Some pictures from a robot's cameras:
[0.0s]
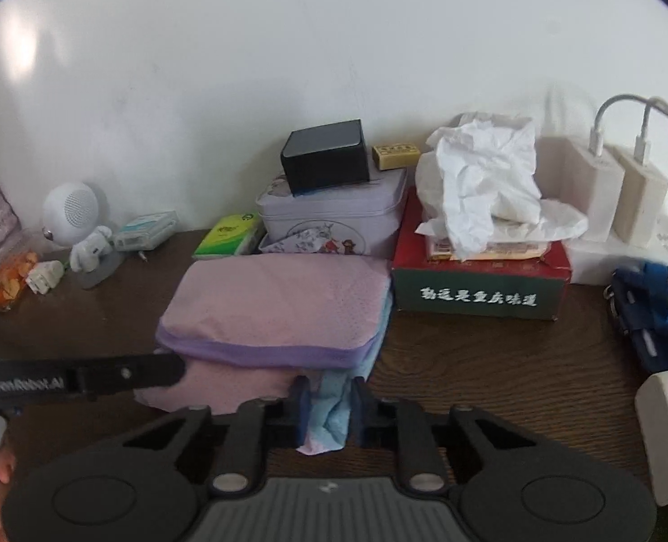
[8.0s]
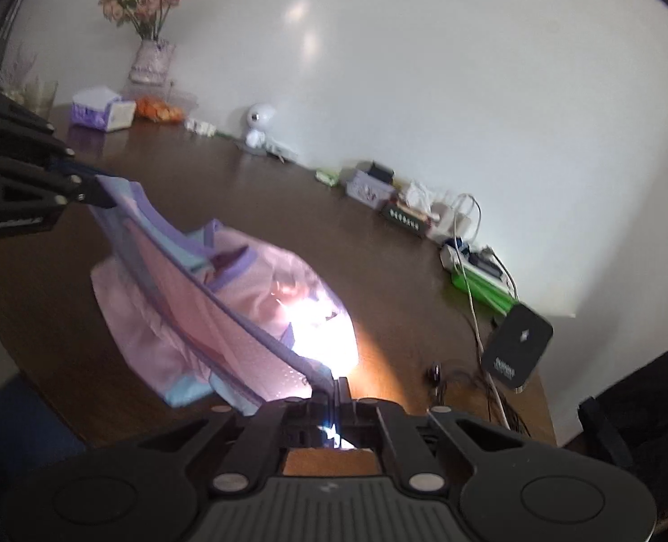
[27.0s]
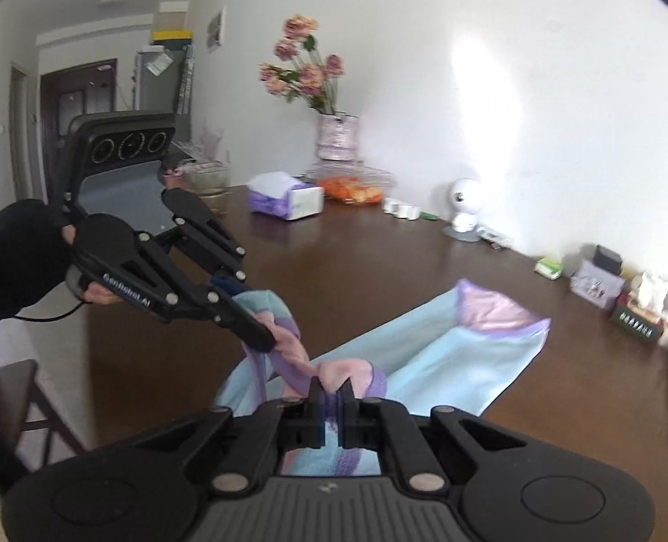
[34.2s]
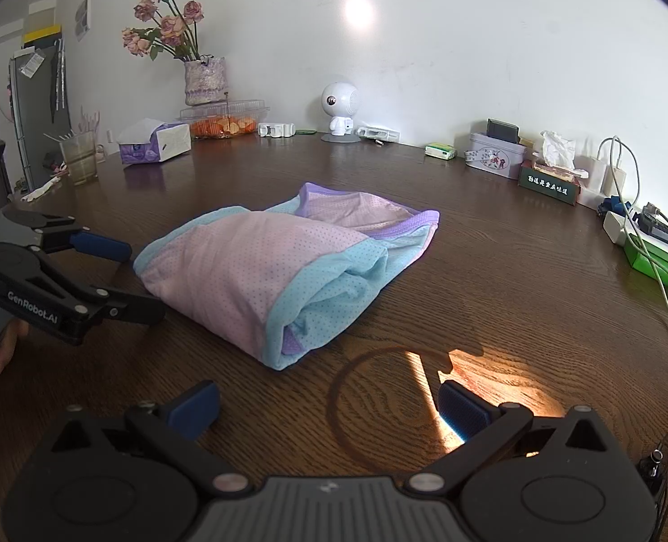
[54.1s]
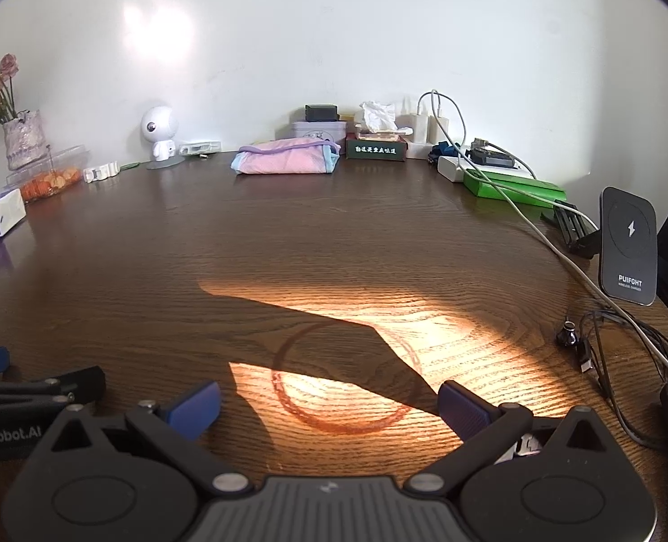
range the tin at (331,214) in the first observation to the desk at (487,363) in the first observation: 13.3 cm.
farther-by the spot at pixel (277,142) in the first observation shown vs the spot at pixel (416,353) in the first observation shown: 11.0 cm.
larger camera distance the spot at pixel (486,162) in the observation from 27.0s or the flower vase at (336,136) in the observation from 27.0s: The flower vase at (336,136) in the observation from 27.0s.
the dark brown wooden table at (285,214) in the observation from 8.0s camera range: 52.3 cm.
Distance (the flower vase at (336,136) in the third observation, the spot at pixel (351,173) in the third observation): 16.4 cm.
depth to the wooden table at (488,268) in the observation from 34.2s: 25.5 cm.
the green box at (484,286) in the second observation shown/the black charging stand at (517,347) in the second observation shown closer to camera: The black charging stand.
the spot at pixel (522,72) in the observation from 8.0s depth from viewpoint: 66.1 cm.
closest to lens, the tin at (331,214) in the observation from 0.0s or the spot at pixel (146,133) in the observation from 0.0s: The tin at (331,214) in the observation from 0.0s.
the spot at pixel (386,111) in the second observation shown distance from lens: 79.0 cm.
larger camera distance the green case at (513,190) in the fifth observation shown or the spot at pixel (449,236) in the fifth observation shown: The green case at (513,190) in the fifth observation shown.
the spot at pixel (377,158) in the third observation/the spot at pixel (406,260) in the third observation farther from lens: The spot at pixel (377,158) in the third observation.
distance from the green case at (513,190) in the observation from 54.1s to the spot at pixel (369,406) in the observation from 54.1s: 37.5 cm.
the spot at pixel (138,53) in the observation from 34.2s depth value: 72.2 cm.
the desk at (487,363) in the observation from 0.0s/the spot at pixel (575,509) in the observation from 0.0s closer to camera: The spot at pixel (575,509) in the observation from 0.0s.
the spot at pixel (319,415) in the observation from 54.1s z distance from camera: 14.4 cm.
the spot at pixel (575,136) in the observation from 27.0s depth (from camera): 53.4 cm.
